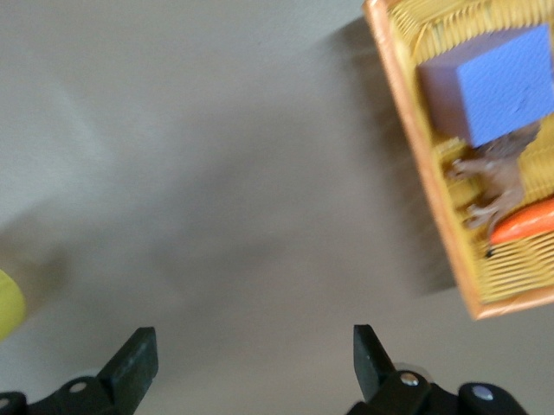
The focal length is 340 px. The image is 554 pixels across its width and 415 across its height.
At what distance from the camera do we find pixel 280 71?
297 mm

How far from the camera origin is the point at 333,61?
290mm

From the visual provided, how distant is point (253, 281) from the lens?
1.229 feet

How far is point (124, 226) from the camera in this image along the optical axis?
0.360 metres

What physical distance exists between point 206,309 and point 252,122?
0.727 feet

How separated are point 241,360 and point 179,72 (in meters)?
0.337

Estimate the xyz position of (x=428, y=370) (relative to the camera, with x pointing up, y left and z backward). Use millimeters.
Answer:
(-197, -182, -404)

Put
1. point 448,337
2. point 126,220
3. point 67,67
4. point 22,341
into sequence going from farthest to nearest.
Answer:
point 22,341, point 448,337, point 126,220, point 67,67

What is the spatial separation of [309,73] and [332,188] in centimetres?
10.9

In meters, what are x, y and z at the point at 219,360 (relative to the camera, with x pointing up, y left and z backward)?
(-0.189, 0.074, -0.417)

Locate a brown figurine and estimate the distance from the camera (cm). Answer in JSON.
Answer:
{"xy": [493, 176], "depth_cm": 28.5}

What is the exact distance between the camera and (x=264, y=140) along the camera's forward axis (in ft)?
1.047

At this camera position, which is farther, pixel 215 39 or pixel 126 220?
pixel 126 220

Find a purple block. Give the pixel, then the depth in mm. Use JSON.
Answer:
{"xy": [488, 82], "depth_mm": 224}

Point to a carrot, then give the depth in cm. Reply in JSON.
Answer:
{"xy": [528, 220], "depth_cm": 30.9}

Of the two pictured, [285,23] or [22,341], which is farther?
[22,341]

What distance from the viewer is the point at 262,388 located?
430 mm

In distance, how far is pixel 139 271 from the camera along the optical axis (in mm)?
379

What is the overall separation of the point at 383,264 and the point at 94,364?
0.386m

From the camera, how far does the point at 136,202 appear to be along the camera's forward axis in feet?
1.146
